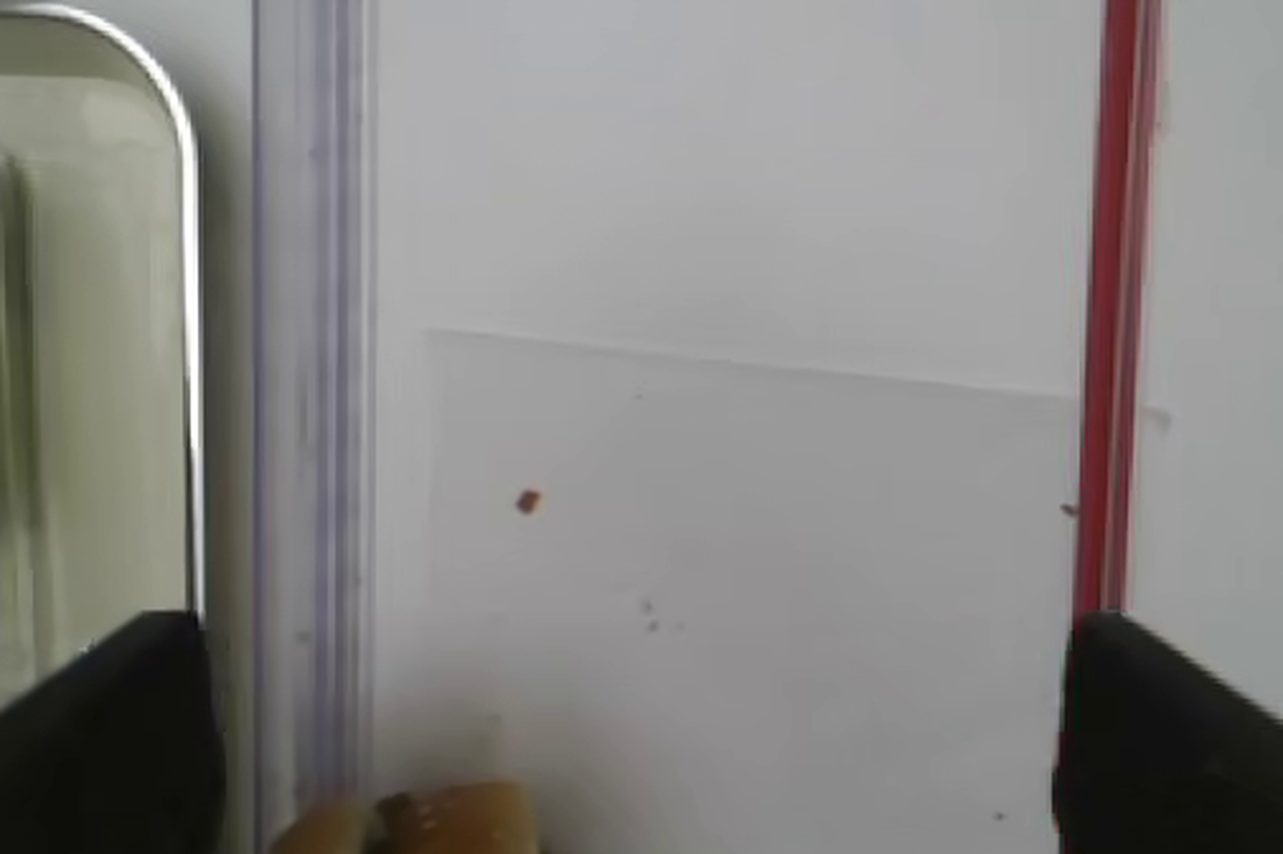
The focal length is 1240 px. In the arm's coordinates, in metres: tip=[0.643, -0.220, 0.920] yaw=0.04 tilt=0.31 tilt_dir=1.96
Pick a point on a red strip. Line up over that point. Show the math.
Red strip: at (1131, 36)
Going straight down, the gripper lands at: (705, 461)
Offset right in the image ≈ 0.085 m
Offset up in the image ≈ 0.090 m
Image right, in the arm's axes = (cos(yaw), sin(yaw)) = (cos(0.04), sin(0.04)) = (0.999, 0.040)
Image up, in the arm's axes = (-sin(yaw), cos(yaw)) = (-0.040, 0.999)
Move = offset right · image right + offset up · image up = 0.085 · (0.999, 0.040) + 0.090 · (-0.040, 0.999) = (0.081, 0.093) m
Goal = tip + move = (0.643, -0.220) + (0.081, 0.093) = (0.724, -0.127) m
Distance to move = √(0.081² + 0.093²) = 0.123 m
Lined up before the move (within 0.02 m)? 0.123 ≥ 0.02, so no
